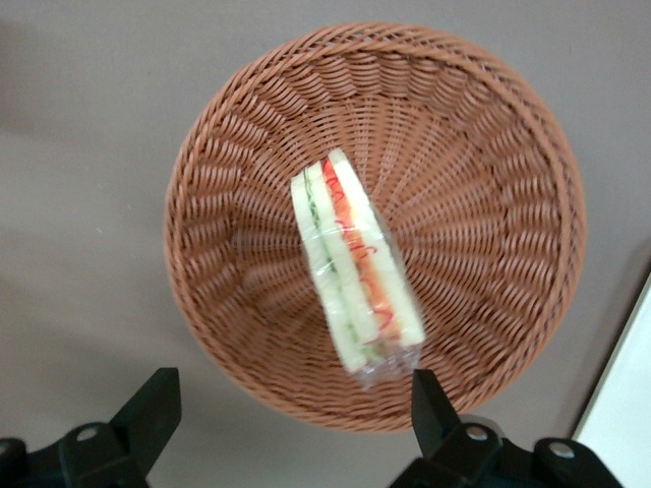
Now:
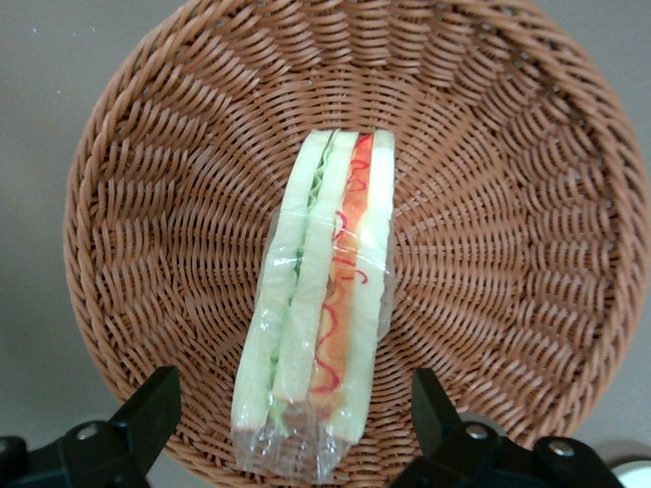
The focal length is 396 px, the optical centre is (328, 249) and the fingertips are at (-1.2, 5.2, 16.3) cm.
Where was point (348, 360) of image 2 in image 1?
[391, 300]
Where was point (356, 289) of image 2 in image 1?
[373, 258]
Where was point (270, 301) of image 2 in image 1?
[328, 296]
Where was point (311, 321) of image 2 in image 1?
[357, 292]
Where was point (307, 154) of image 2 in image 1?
[297, 195]
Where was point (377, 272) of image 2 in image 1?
[380, 241]
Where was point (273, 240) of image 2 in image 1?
[309, 261]
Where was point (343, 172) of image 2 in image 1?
[325, 193]
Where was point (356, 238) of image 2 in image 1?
[355, 229]
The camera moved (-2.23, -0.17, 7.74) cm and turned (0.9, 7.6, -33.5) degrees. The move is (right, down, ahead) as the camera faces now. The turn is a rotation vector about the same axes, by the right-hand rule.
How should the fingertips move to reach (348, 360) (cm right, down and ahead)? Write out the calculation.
Match in image 1: (391, 300)
Lens distortion: small
Without the rotation = (391, 300) rotated by (-0.9, -7.6, 33.5) degrees = (301, 317)
Parallax in x = 301 − 348 = -47 px
Pixels from centre = 301 − 328 = -27 px
Depth = (focal length × move right − pixels from centre × move ahead) / parallax = (396 × (-2.23) − (-27) × 7.74) / (-47) = (-883.08 − (-208.98)) / (-47) = -674.1 / (-47) = 14.3 cm
Right of the camera = (x − centre x) × depth / focal length = (348 − 328) × 14.3 / 396 = 0.7 cm
Down from the camera = (y − centre y) × depth / focal length = (360 − 249) × 14.3 / 396 = 4.0 cm
Offset = (right, down, depth) − fingertips = (0.7, 4.0, 14.3) − (-1.2, 5.2, 16.3) = (1.9, -1.2, -2.0) cm
Between the fingers? maybe
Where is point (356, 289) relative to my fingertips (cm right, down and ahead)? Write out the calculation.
Match in image 1: (373, 258)
Lens distortion: small
Without the rotation = (373, 258) rotated by (-0.9, -7.6, 33.5) degrees = (309, 272)
Parallax in x = 309 − 356 = -47 px
Pixels from centre = 309 − 328 = -19 px
Depth = (focal length × move right − pixels from centre × move ahead) / parallax = (396 × (-2.23) − (-19) × 7.74) / (-47) = (-883.08 − (-147.06)) / (-47) = -736.02 / (-47) = 15.7 cm
Right of the camera = (x − centre x) × depth / focal length = (356 − 328) × 15.7 / 396 = 1.1 cm
Down from the camera = (y − centre y) × depth / focal length = (289 − 249) × 15.7 / 396 = 1.6 cm
Offset = (right, down, depth) − fingertips = (1.1, 1.6, 15.7) − (-1.2, 5.2, 16.3) = (2.3, -3.6, -0.6) cm
Between the fingers? no
